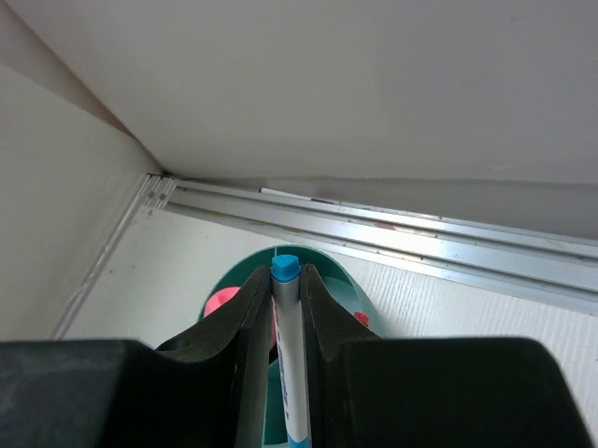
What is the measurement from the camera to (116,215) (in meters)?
0.604

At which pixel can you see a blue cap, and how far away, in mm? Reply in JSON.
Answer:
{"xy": [286, 269], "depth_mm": 135}

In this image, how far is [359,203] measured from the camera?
17.63 inches

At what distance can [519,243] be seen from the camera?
330 millimetres

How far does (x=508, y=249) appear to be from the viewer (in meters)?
0.334

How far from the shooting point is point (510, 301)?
11.95 inches

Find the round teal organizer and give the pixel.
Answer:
(338, 277)

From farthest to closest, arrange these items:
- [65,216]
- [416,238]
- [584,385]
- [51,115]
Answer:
1. [65,216]
2. [51,115]
3. [416,238]
4. [584,385]

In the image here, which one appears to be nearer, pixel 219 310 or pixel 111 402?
pixel 111 402

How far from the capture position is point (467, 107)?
0.279m

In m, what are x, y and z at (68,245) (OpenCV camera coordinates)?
(-0.346, 0.027, 0.546)

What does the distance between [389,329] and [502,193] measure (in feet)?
0.533

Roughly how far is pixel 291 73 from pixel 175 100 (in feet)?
0.607

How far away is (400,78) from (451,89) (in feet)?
0.127

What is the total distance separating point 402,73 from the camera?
27.8 centimetres

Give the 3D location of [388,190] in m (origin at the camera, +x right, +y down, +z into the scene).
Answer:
(0.097, -0.040, 0.411)

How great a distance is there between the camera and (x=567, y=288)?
0.296 meters

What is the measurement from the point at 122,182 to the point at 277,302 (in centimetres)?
55.3

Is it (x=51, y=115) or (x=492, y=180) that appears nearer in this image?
(x=492, y=180)
